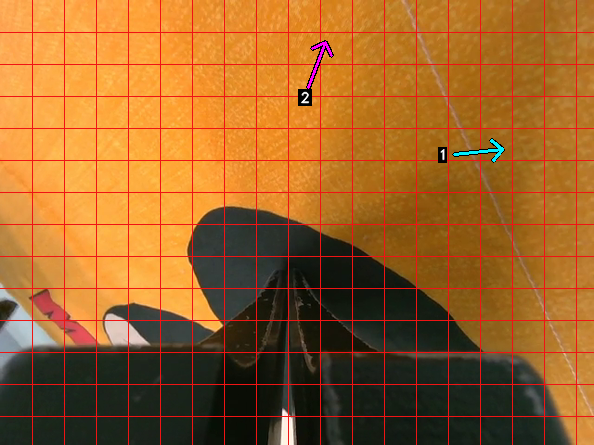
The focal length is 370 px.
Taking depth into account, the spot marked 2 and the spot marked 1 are 4.7 centimeters apart.
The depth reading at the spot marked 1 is 7.9 centimeters.
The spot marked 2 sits 8.5 centimeters from the camera.
